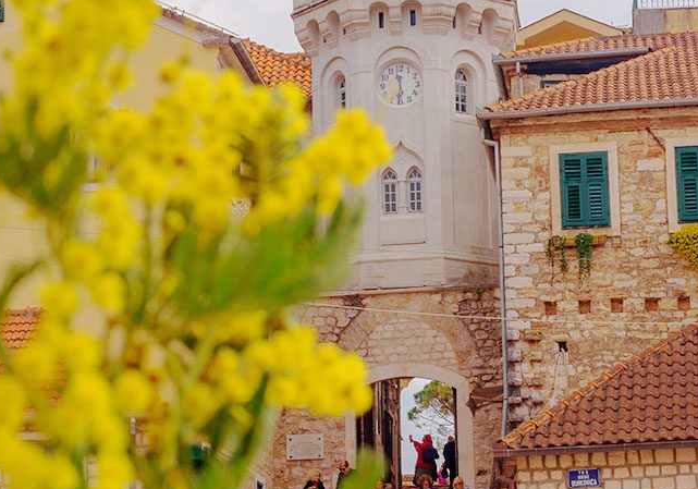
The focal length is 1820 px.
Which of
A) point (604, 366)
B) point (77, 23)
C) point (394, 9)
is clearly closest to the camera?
point (77, 23)

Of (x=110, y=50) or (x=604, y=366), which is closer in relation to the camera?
(x=110, y=50)

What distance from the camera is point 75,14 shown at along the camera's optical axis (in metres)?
5.96

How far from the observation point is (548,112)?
30.6 metres

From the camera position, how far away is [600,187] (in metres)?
30.6

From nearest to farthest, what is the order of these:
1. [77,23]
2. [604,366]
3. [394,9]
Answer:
[77,23]
[604,366]
[394,9]

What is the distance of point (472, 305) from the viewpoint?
33795 millimetres

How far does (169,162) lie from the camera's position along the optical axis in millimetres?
6075

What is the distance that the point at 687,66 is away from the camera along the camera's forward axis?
107 feet

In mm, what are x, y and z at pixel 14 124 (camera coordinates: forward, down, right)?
(6060, -399, -1113)

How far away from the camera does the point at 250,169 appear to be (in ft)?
22.1

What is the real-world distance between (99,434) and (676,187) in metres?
26.0

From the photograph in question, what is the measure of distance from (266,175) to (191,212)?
473 mm

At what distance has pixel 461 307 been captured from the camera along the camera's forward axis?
3389 centimetres

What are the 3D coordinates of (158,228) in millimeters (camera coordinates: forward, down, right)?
(6504, -58, -681)

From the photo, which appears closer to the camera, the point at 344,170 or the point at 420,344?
the point at 344,170

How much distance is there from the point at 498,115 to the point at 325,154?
80.3 feet

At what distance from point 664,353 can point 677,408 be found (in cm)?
154

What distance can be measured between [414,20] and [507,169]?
663cm

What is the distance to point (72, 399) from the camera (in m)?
5.29

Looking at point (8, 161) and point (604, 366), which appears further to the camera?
point (604, 366)

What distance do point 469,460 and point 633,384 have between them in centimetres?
804

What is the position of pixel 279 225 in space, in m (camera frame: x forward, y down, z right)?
(6.16, -0.06, -0.24)
